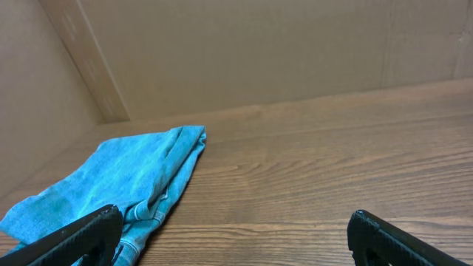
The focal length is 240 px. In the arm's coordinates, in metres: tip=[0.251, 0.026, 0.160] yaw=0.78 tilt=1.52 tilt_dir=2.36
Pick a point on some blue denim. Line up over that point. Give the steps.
Blue denim: pixel (134, 176)
Spot straight below the gripper: below the image
Gap right in the image ≈ -0.189 m
Gap up in the image ≈ 0.229 m
Image right, in the arm's axes = (cos(yaw), sin(yaw)) = (cos(0.78), sin(0.78)) = (0.711, 0.703)
Image up, in the arm's axes = (-sin(yaw), cos(yaw)) = (-0.703, 0.711)
Move = gap right × image right + gap up × image up = -0.189 × (0.711, 0.703) + 0.229 × (-0.703, 0.711) = (-0.295, 0.030) m
New position = tip + move = (0.251, 0.026) + (-0.295, 0.030) = (-0.044, 0.056) m
Distance to move = √((-0.295)² + 0.030²) = 0.297 m
Lined up before the move (within 0.02 m)? 0.297 ≥ 0.02, so no
